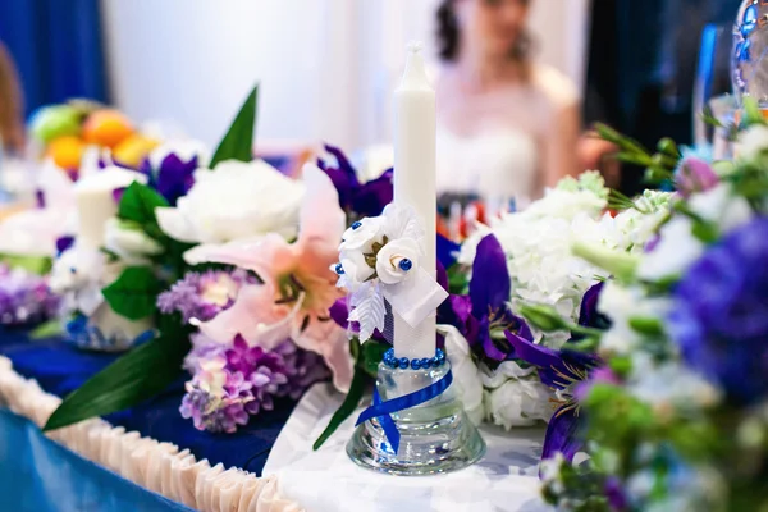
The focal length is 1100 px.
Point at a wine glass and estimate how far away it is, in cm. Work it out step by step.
Location: (713, 86)
Edges: (714, 151), (717, 24)
Span in the image = sqrt((717 - 714)^2 + (151 - 24)^2) = 127 px
True span: about 9.2 cm
Distance from the camera = focal length * true span / span in the image = 1100 * 9.2 / 127 = 79.7 cm
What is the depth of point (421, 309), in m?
0.572
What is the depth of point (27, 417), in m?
0.762
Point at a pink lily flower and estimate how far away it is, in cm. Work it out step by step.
Location: (289, 282)
Edges: (272, 348), (307, 164)
Span in the image = sqrt((307 - 272)^2 + (348 - 164)^2) = 187 px
True span: about 11.3 cm
Distance from the camera = focal length * true span / span in the image = 1100 * 11.3 / 187 = 66.5 cm
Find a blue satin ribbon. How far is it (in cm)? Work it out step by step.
Location: (401, 406)
Edges: (355, 425), (452, 376)
Span in the image = sqrt((452 - 355)^2 + (425 - 376)^2) = 109 px
True span: about 5.7 cm
Distance from the camera = focal length * true span / span in the image = 1100 * 5.7 / 109 = 57.5 cm
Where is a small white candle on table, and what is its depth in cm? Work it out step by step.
Location: (416, 183)
Edges: (414, 42), (419, 357)
Span in the image = sqrt((419 - 414)^2 + (357 - 42)^2) = 315 px
True span: about 16.5 cm
Distance from the camera = focal length * true span / span in the image = 1100 * 16.5 / 315 = 57.6 cm
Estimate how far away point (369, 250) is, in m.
0.566
